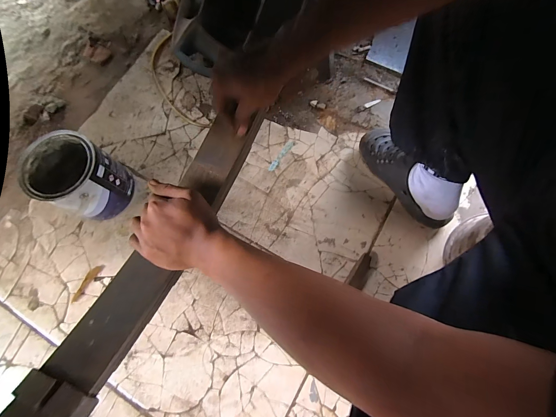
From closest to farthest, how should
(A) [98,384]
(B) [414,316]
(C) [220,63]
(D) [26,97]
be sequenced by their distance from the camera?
(B) [414,316] → (A) [98,384] → (C) [220,63] → (D) [26,97]

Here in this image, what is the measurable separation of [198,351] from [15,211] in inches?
21.28

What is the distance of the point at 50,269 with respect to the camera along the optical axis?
23.99 inches

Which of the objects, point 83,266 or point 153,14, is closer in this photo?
point 83,266

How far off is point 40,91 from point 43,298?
549mm

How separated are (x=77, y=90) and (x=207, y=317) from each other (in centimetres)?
67.4

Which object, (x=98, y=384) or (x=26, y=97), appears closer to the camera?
(x=98, y=384)

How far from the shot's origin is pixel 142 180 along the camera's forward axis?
0.680 meters

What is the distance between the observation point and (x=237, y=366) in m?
0.567

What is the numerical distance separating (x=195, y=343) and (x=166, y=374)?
3.13 inches

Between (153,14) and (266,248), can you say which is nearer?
(266,248)

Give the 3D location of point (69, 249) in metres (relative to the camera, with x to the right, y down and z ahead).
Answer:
(-0.474, 0.093, 0.620)

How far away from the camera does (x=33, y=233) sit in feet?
2.064

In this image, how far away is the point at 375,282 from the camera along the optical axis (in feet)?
1.915

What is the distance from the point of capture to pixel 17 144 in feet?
2.235

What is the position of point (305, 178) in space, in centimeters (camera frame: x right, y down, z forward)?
(6.7, -7.4, 66.9)

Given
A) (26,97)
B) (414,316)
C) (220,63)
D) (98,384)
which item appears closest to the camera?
(414,316)

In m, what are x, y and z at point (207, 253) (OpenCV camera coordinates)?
(-0.086, 0.055, 0.336)

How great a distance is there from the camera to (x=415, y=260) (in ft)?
1.931

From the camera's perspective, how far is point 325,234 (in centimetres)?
62.8

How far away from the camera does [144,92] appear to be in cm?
72.6

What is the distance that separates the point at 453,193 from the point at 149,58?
823 mm

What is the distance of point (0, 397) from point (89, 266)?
0.268 m
